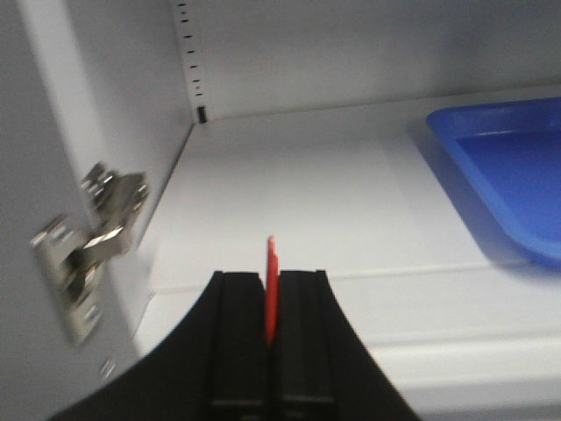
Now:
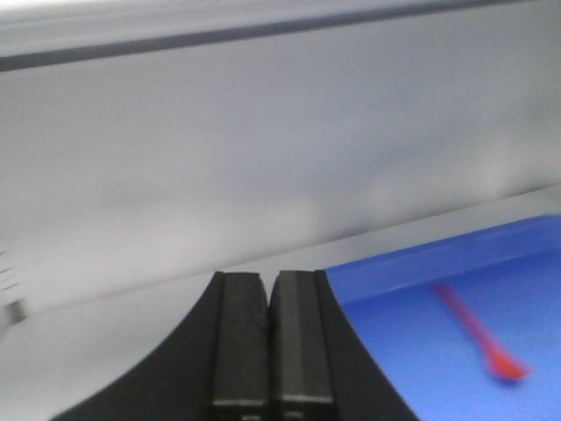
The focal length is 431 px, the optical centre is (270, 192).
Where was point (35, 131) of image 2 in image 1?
out of view
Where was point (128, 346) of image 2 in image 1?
[287, 147]
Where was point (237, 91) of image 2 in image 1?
out of view
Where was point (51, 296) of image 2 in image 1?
[225, 107]
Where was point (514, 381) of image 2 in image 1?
out of view
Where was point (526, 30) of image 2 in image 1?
out of view
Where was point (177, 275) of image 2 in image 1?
[322, 107]
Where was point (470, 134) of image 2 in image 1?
out of view
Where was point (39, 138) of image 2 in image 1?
out of view
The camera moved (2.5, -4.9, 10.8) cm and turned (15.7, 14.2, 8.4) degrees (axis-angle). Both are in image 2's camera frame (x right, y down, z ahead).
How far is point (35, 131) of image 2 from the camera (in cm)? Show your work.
In image 1: out of view, so can't triangulate
Estimated depth ≈ 44.8 cm
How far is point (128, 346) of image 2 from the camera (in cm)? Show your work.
In image 1: (287, 147)
Lens distortion: small
Without the rotation = (287, 147) rotated by (-15.7, -14.2, -8.4) degrees = (180, 273)
Shift in y = 273 − 346 = -73 px
Pixels from centre = 273 − 192 = 81 px
Depth = (focal length × move down − pixels from centre × move ahead) / shift = (431 × (-4.9) − 81 × 10.8) / (-73) = (-2111.9 − 874.8) / (-73) = -2986.7 / (-73) = 40.9 cm
